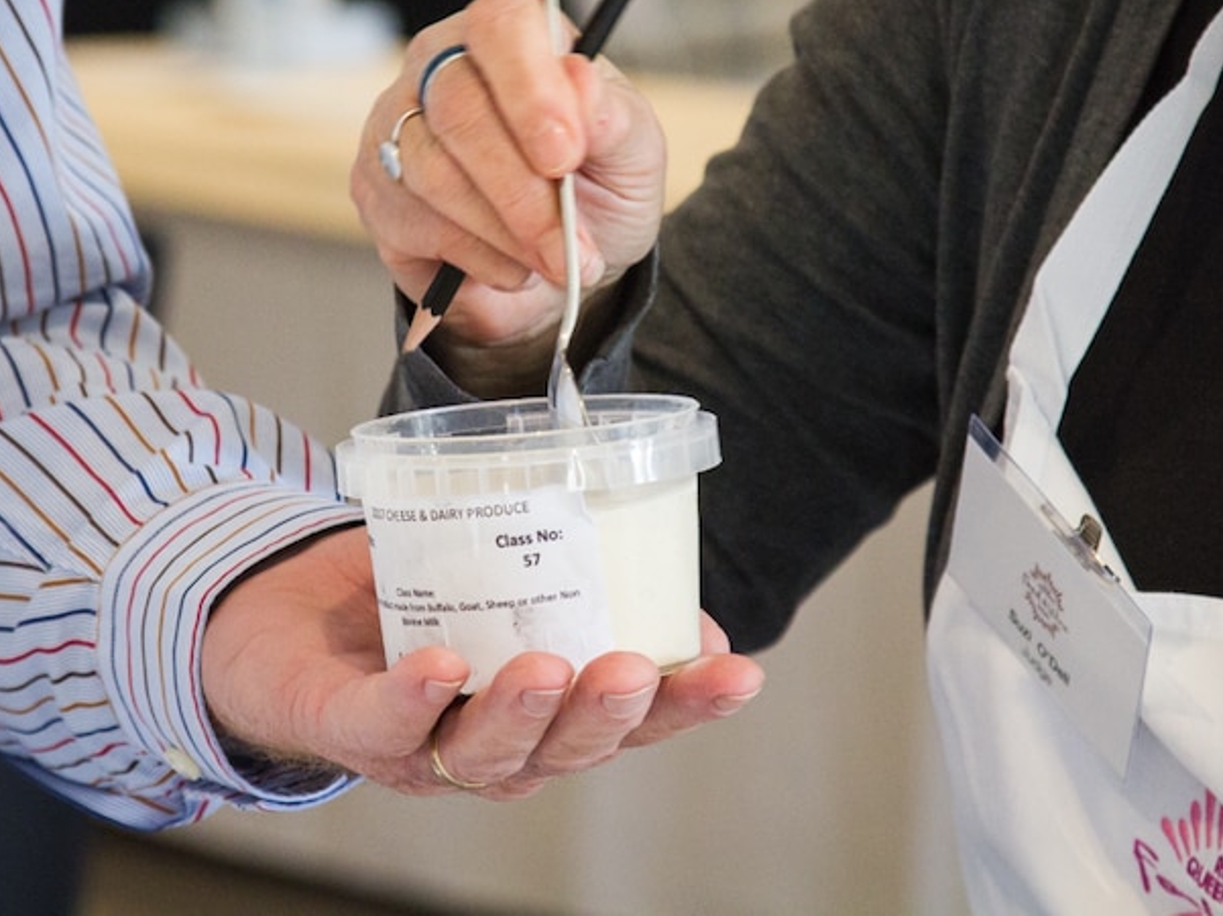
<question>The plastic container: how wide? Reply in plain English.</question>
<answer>3.2 inches wide.</answer>
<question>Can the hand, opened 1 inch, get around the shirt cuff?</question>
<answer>no</answer>
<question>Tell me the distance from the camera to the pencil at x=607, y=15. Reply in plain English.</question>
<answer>32.8 inches, roughly.</answer>
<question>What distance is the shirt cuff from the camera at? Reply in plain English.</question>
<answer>Close to 34.6 inches.</answer>
